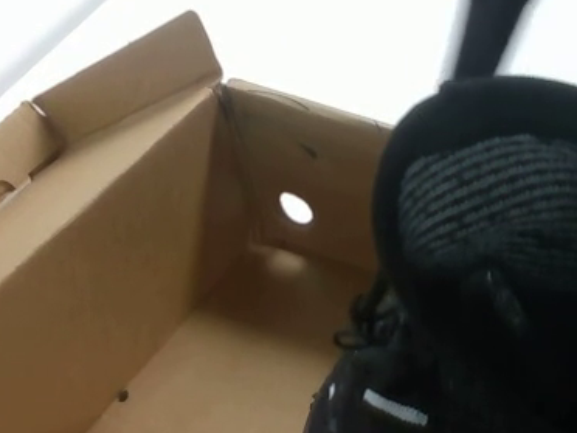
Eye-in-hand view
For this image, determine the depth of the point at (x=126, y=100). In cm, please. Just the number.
61

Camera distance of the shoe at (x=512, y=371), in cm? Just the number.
15

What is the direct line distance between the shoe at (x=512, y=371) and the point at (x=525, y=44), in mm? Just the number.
661

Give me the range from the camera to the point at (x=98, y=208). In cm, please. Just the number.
50

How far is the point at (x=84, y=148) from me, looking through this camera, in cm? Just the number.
63

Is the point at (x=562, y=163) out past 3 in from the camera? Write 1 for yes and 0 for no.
1

